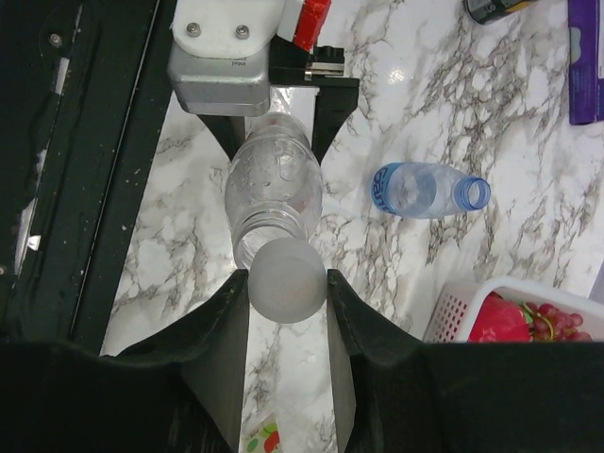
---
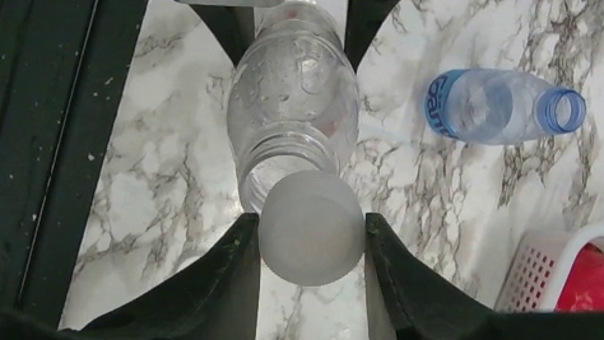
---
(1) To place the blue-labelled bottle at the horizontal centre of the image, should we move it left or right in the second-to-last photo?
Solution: Left.
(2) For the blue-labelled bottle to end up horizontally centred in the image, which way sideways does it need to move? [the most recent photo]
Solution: Left.
